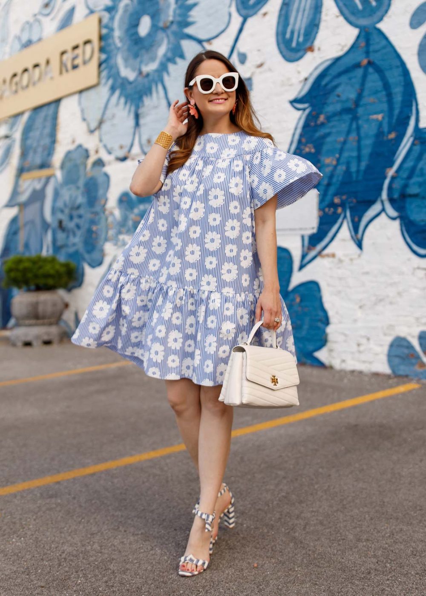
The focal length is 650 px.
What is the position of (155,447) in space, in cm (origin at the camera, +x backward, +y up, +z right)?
(-379, -87, -34)

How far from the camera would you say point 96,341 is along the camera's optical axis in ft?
8.34

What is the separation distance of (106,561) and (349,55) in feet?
15.5

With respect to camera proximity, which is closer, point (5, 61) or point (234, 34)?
point (234, 34)

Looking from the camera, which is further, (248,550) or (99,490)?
(99,490)

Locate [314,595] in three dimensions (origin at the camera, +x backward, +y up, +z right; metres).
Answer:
(-2.06, -0.95, 0.32)

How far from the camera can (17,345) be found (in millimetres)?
8359

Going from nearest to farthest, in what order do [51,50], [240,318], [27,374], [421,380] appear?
[240,318] < [421,380] < [27,374] < [51,50]

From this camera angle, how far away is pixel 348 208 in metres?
5.64

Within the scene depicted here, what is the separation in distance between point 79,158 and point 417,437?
652cm

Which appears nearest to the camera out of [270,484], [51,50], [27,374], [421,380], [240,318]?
[240,318]

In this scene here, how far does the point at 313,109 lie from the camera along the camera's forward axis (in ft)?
19.4

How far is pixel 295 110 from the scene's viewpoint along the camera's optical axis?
607 centimetres

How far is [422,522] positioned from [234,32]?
5.46 meters

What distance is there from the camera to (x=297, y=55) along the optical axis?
6.05 metres

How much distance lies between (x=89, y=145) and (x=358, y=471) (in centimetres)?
667

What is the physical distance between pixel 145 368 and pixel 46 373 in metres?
4.23

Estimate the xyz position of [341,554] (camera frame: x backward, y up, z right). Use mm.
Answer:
(-2346, -927, 465)

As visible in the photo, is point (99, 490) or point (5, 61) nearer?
point (99, 490)

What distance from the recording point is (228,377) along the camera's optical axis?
2156mm

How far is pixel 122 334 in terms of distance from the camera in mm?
2590

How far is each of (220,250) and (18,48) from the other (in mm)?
9193

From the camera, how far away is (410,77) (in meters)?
5.20
